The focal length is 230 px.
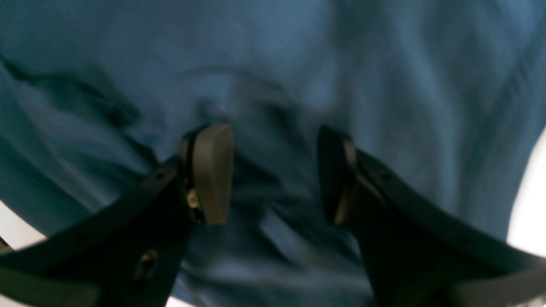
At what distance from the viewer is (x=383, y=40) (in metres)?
0.119

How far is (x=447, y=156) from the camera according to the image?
0.126 metres

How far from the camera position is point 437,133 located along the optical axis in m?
0.124

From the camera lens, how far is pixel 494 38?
0.113m

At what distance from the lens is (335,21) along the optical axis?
0.395 ft

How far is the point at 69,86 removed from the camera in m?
0.124

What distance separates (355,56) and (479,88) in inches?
2.58

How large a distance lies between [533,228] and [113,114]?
240 mm

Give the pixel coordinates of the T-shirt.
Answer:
[273,85]

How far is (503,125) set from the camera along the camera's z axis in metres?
0.119

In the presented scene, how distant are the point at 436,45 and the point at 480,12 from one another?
2.3 cm

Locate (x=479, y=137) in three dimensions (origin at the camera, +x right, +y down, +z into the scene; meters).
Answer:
(0.110, -0.009, 0.123)

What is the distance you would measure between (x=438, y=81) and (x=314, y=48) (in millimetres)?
66

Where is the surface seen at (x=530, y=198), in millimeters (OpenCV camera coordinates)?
(141, 25, 126)

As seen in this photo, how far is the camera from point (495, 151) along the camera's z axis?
0.123m
